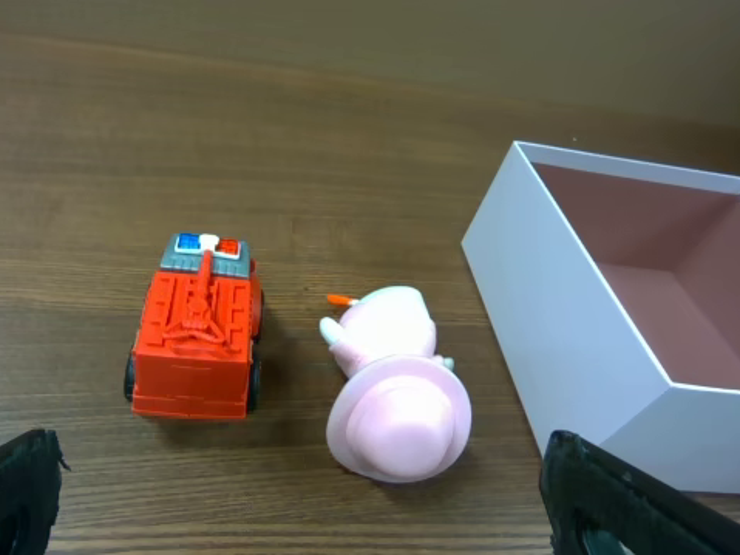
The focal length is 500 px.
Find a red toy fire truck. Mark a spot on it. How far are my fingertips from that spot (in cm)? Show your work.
Where the fingertips would meet: pixel (299, 455), depth ≈ 9.5 cm
Red toy fire truck: pixel (196, 326), depth ≈ 19.7 cm
Ahead = object depth − fingertip depth = 19.7 − 9.5 = 10.2 cm
Right of the fingertips ≈ -4.1 cm
Down from the fingertips ≈ -1.5 cm
Straight-line distance = √(ahead² + right² + down²) = √(10.2² + (-4.1)² + (-1.5)²) = 11.1 cm
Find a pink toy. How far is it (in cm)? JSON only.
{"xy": [396, 404], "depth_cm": 21.6}
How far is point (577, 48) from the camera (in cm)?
60.1
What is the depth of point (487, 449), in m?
0.266
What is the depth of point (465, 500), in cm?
24.4
